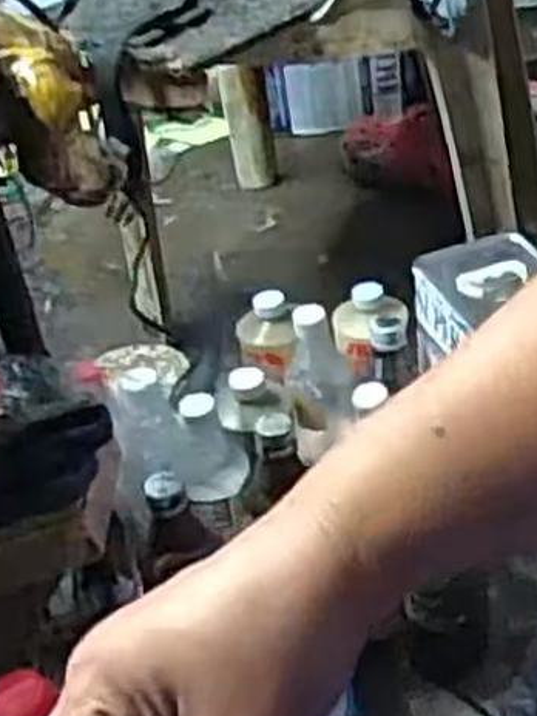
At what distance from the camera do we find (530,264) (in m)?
0.946

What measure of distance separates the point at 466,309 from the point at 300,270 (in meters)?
0.529

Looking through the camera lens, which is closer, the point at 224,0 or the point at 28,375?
the point at 28,375

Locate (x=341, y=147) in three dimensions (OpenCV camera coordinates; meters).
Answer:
(0.107, -0.303, 1.571)

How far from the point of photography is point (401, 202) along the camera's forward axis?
1472 millimetres

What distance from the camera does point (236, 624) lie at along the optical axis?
12.05 inches

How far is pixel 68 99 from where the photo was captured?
58.7cm

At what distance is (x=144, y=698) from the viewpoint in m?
0.305

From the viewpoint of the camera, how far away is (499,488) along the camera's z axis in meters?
0.314

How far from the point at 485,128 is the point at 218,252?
1.306 ft

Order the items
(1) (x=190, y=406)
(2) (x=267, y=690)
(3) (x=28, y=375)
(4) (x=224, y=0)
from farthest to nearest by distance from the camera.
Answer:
(4) (x=224, y=0)
(1) (x=190, y=406)
(3) (x=28, y=375)
(2) (x=267, y=690)

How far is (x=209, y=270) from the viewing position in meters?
1.395

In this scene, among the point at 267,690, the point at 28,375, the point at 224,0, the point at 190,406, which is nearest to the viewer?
the point at 267,690

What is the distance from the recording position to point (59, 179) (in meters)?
0.608

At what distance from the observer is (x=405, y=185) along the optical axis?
4.886 feet

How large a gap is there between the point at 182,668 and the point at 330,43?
0.784 meters

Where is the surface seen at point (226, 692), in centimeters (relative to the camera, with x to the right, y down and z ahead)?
(-1.1, 8.9, 30.0)

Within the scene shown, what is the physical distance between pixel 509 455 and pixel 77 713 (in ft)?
0.451

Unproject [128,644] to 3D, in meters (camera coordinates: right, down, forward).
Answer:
(-0.037, 0.078, 0.310)

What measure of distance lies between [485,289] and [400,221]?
0.536 m

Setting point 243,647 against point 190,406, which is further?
point 190,406

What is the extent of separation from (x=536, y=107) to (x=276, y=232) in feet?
1.479

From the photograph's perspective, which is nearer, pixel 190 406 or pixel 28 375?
pixel 28 375
